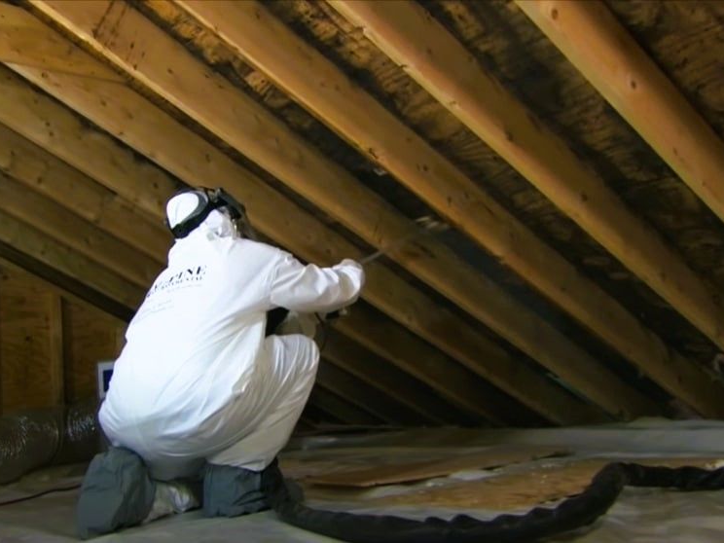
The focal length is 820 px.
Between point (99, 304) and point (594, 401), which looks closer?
point (594, 401)

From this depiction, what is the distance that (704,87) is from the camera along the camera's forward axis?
213cm

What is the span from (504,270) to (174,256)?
140 centimetres

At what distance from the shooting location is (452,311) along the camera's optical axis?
11.8 feet

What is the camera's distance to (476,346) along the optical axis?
12.0 feet

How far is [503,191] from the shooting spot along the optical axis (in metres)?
2.80

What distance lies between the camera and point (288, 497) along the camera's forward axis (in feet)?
7.44

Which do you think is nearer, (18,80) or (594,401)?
(18,80)

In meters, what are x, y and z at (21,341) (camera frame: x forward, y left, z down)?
(4.47, 1.87, 0.38)

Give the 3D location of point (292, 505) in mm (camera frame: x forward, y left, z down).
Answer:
(2189, 186, 625)

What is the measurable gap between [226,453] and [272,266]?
54 centimetres

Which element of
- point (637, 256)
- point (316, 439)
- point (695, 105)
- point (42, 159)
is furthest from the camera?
point (316, 439)

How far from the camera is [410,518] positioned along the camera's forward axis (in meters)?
2.05

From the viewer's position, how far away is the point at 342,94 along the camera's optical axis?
2.46 metres

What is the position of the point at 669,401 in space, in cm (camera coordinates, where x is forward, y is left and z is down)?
(375, -138, 59)

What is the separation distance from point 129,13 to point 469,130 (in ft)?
3.63

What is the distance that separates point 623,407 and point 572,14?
7.78 ft

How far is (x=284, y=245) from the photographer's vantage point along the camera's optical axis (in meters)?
3.20

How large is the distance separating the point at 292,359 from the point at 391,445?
6.14 ft

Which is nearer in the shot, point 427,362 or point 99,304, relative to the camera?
point 427,362

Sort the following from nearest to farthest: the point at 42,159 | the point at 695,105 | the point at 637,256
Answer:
1. the point at 695,105
2. the point at 637,256
3. the point at 42,159

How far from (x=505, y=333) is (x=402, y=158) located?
3.38 ft

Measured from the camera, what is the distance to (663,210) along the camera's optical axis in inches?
104
